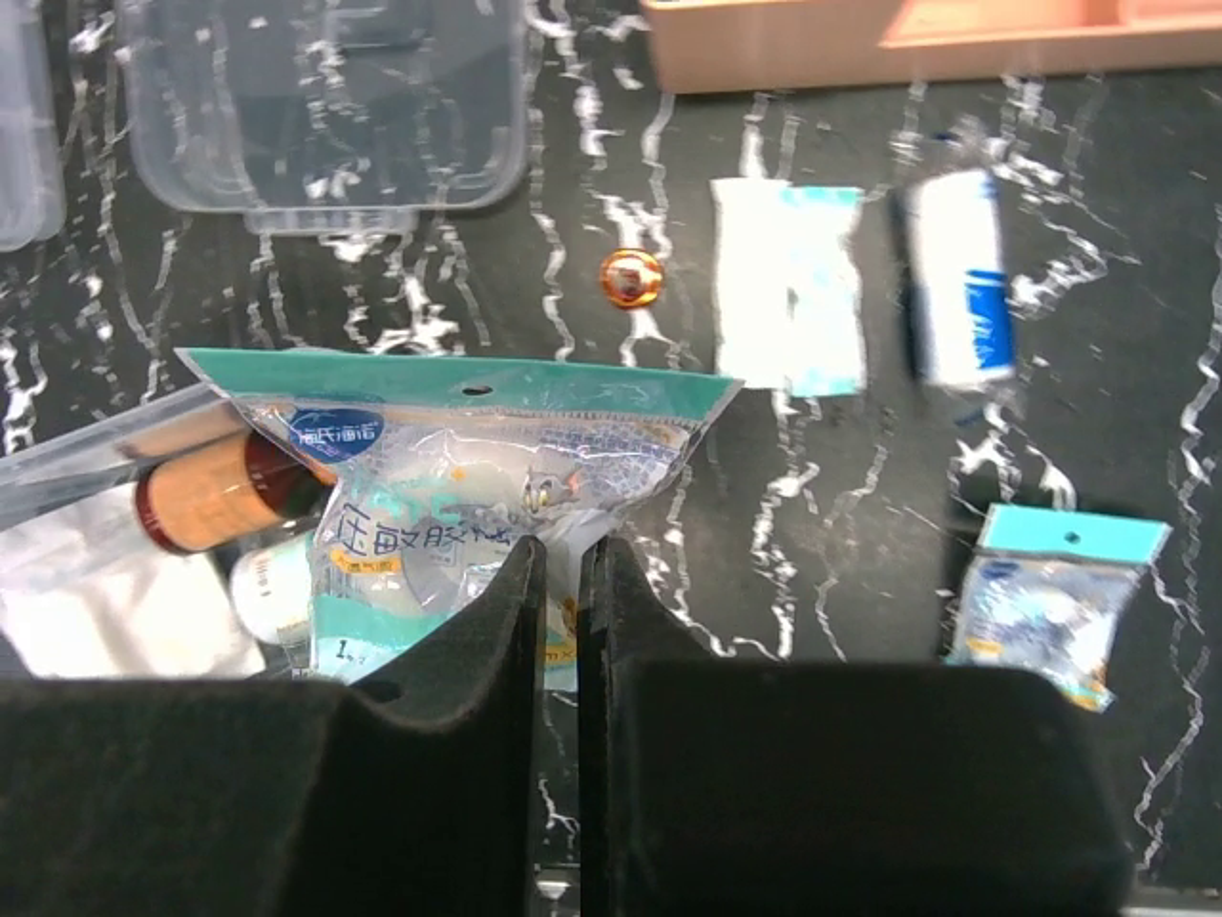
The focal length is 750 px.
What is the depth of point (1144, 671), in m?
0.34
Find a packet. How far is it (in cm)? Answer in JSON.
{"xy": [1054, 574], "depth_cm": 31.9}
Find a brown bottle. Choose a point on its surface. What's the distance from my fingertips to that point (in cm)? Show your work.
Where the fingertips would meet: pixel (571, 550), depth ≈ 14.9 cm
Brown bottle: pixel (239, 486), depth ≈ 32.0 cm
Ahead = object depth − fingertip depth = 32.0 − 14.9 = 17.1 cm
Right of the fingertips ≈ -15.2 cm
Down from the fingertips ≈ -0.8 cm
Distance = √(ahead² + right² + down²) = √(17.1² + (-15.2)² + (-0.8)²) = 22.9 cm
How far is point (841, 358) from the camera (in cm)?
32.0
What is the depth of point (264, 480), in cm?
32.1
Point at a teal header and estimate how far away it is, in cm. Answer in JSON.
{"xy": [1024, 530], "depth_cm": 30.8}
